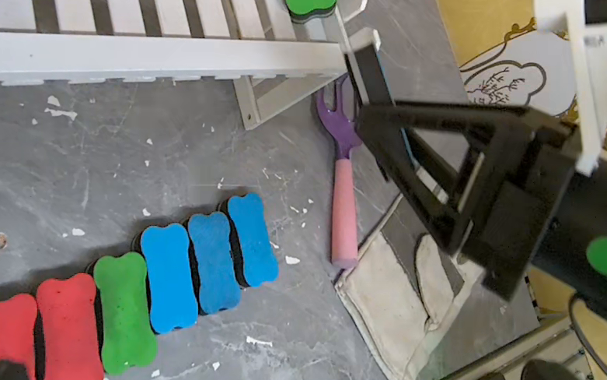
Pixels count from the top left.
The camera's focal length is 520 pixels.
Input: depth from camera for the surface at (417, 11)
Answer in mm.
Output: 767
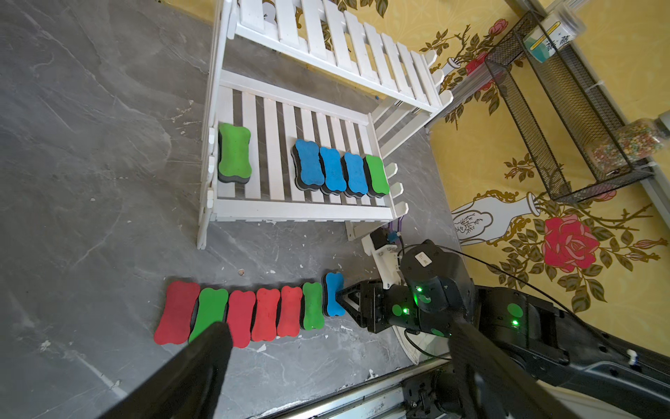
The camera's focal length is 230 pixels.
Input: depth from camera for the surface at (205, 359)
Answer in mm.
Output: 83
